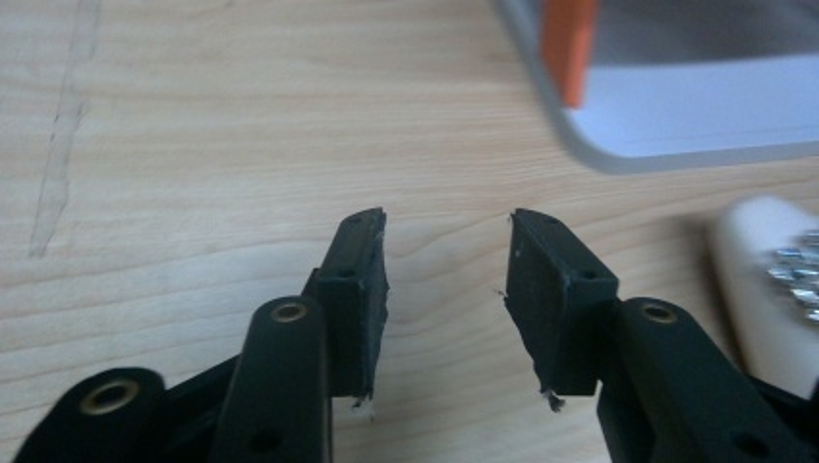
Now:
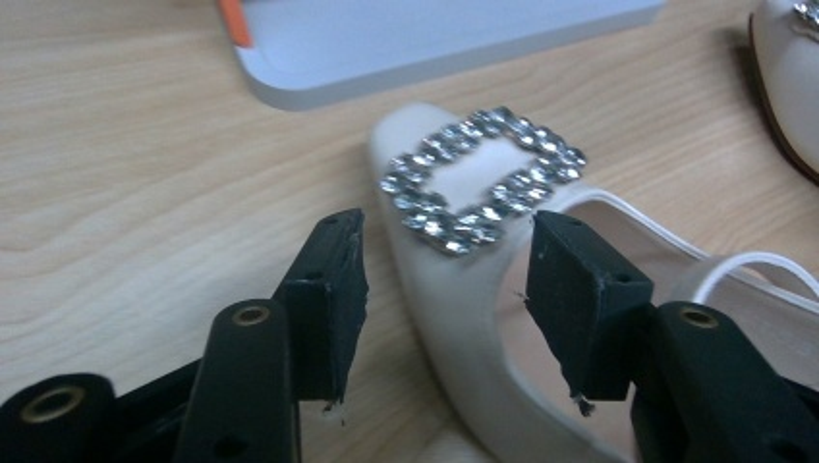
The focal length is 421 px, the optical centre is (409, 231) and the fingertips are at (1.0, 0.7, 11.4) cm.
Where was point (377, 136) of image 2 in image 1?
[737, 219]
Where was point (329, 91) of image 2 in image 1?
[646, 162]
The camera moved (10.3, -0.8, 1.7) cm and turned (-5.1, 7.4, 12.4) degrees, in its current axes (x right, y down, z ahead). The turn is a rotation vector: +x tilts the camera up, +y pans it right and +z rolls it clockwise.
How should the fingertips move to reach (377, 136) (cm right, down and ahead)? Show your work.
In image 1: (737, 219)
Lens distortion: small
With the camera's turn undone = (737, 219) rotated by (5.1, -7.4, -12.4) degrees = (648, 124)
Shift in x = 648 - 377 = 271 px
Pixels from centre = 648 - 409 = 239 px
Depth = (focal length * move right - pixels from centre * move ahead) / shift = (421 * 10.3 - 239 * 1.7) / 271 = (4336.3 - 406.3) / 271 = 3930 / 271 = 14.5 cm
Right of the camera = (x - centre x) * depth / focal length = (377 - 409) * 14.5 / 421 = -1.1 cm
Down from the camera = (y - centre y) * depth / focal length = (136 - 231) * 14.5 / 421 = -3.3 cm
From the fingertips = (right, down, depth) - fingertips = (-1.1, -3.3, 14.5) - (1.0, 0.7, 11.4) = (-2.1, -4.0, 3.1) cm
Would the fingertips close on that exact spot? no
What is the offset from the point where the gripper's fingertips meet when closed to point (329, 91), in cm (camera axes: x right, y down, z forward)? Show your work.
In image 1: (646, 162)
Lens distortion: small
With the camera's turn undone = (646, 162) rotated by (5.1, -7.4, -12.4) degrees = (561, 86)
Shift in x = 561 - 329 = 232 px
Pixels from centre = 561 - 409 = 152 px
Depth = (focal length * move right - pixels from centre * move ahead) / shift = (421 * 10.3 - 152 * 1.7) / 232 = (4336.3 - 258.4) / 232 = 4077.9 / 232 = 17.6 cm
Right of the camera = (x - centre x) * depth / focal length = (329 - 409) * 17.6 / 421 = -3.3 cm
Down from the camera = (y - centre y) * depth / focal length = (91 - 231) * 17.6 / 421 = -5.9 cm
From the fingertips = (right, down, depth) - fingertips = (-3.3, -5.9, 17.6) - (1.0, 0.7, 11.4) = (-4.3, -6.6, 6.2) cm
Would the fingertips close on that exact spot? no
